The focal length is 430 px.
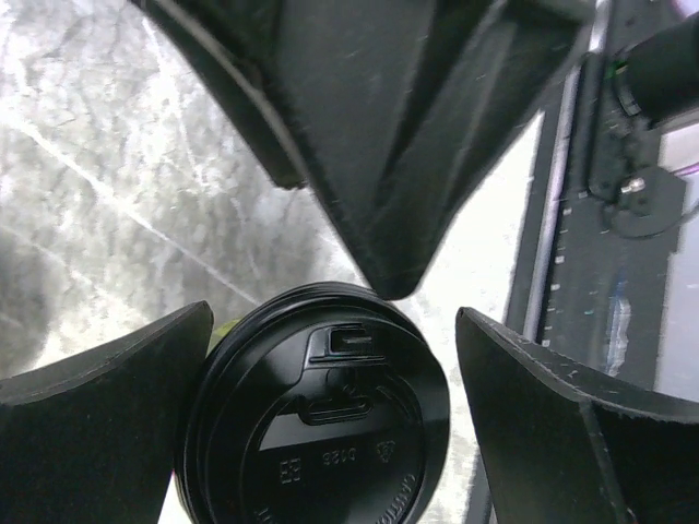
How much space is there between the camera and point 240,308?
23.5 centimetres

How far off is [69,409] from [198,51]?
121 millimetres

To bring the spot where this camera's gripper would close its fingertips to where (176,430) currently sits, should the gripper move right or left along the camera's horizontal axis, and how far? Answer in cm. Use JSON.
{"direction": "left", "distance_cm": 4.3}

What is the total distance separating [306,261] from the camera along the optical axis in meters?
0.250

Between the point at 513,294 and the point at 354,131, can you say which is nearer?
the point at 354,131

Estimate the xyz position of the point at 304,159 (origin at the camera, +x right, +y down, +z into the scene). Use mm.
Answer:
(-8, -20, 80)

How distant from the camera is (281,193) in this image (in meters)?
0.247

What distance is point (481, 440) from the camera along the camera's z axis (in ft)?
0.397

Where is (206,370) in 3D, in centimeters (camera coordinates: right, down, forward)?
(-3.8, 2.8, 11.4)

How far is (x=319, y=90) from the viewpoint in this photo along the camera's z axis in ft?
0.239

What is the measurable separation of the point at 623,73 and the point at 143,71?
339mm

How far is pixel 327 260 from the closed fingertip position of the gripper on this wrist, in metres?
0.107

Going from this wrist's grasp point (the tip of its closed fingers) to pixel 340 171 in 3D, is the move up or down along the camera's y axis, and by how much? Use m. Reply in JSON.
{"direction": "up", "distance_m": 0.036}

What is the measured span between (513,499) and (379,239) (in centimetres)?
6.7

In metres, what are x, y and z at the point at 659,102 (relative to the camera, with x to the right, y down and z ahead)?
(0.230, -0.120, 0.313)

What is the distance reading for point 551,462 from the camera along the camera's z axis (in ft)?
0.261

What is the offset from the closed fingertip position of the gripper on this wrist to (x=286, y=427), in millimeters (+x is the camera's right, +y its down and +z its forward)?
(-11, 26, -35)

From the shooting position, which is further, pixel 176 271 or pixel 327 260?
pixel 327 260

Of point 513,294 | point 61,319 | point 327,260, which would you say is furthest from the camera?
point 513,294

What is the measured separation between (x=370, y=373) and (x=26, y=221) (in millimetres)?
188

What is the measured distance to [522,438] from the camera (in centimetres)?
9.2

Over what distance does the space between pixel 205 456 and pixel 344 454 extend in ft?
0.126

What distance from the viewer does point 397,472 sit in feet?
0.426

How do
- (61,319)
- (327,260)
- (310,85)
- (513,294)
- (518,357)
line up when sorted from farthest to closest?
1. (513,294)
2. (327,260)
3. (61,319)
4. (518,357)
5. (310,85)

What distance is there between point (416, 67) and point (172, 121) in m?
0.187

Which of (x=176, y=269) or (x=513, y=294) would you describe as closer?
(x=176, y=269)

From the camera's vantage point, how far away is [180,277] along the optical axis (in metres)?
0.226
